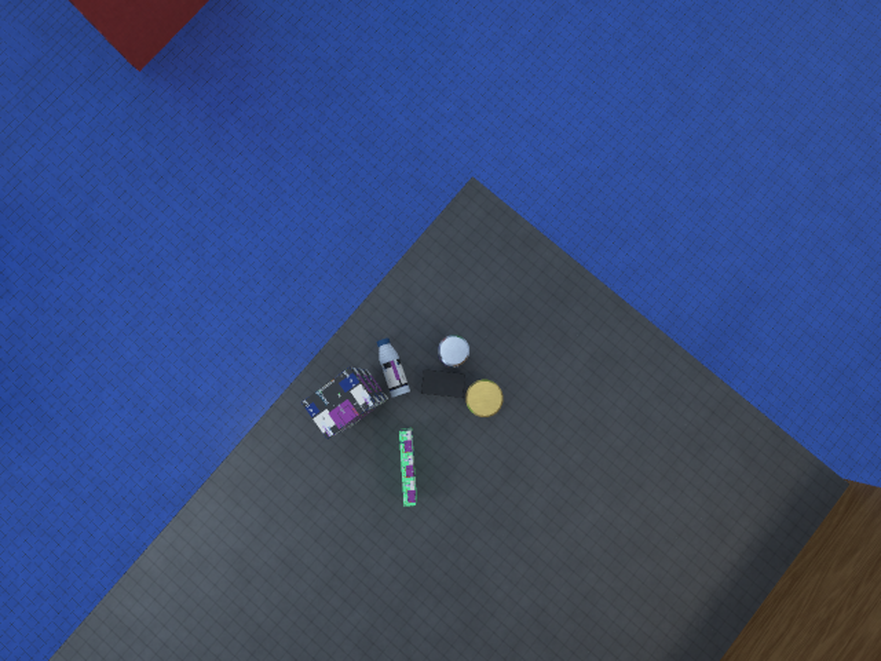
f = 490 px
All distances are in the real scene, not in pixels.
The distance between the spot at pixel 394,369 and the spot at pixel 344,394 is 21.7 centimetres.
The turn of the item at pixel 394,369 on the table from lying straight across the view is 71 degrees.
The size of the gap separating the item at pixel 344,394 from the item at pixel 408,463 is 7.3 centimetres.
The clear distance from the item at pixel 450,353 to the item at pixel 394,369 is 8.6 centimetres.
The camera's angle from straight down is 6 degrees.
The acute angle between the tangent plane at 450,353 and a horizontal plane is 1 degree.
